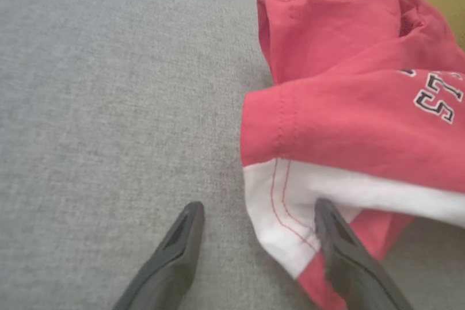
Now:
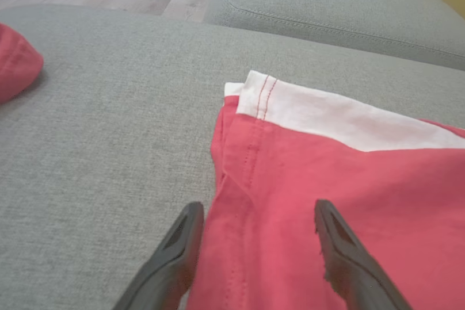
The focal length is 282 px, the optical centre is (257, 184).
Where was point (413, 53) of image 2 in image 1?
hidden
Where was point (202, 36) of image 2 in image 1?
out of view
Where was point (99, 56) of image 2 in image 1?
out of view
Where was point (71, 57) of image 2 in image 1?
out of view
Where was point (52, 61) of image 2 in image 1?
out of view
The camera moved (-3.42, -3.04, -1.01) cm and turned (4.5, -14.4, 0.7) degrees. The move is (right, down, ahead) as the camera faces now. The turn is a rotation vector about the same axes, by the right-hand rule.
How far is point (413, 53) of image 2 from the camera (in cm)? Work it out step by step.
In image 1: hidden, so can't triangulate
Estimated depth ≈ 47.0 cm
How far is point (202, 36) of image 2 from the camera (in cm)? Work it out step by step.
In image 1: out of view, so can't triangulate
Estimated depth ≈ 26.0 cm
